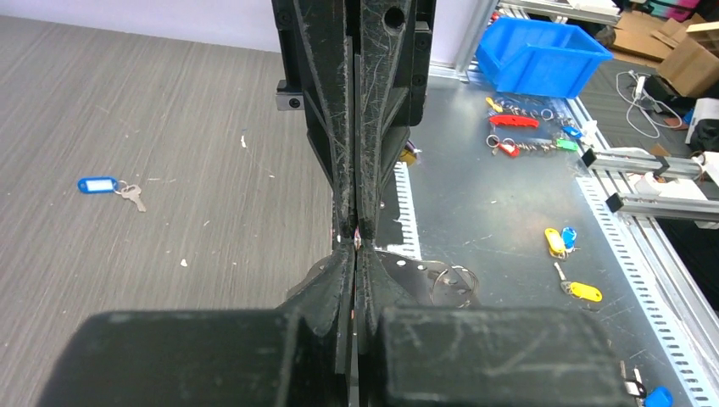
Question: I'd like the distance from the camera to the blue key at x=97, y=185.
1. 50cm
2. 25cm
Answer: 1.

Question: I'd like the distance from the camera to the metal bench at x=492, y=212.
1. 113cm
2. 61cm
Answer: 2.

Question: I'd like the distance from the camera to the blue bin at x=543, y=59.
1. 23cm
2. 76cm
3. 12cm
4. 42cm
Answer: 2.

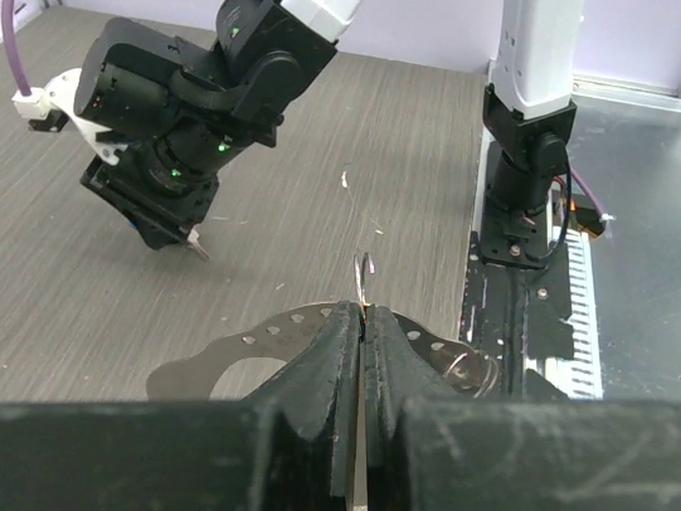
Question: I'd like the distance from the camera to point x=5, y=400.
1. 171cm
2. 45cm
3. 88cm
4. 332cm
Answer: 2.

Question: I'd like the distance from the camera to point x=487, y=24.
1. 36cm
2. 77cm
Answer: 2.

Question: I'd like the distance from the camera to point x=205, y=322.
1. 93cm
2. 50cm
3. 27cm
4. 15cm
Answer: 2.

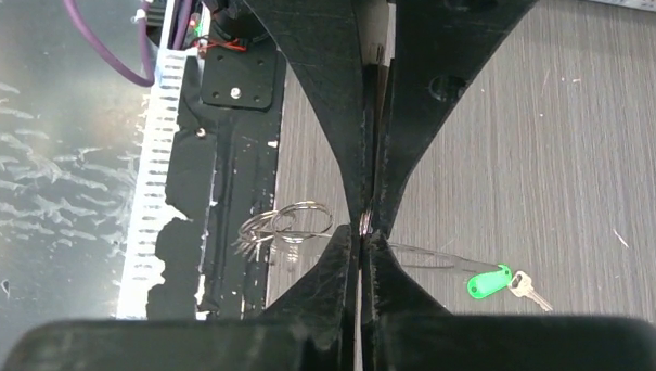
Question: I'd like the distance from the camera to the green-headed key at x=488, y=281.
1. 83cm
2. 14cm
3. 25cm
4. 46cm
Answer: 4.

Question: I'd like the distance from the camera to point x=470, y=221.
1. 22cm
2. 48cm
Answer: 2.

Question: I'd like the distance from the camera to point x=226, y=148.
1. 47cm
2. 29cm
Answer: 1.

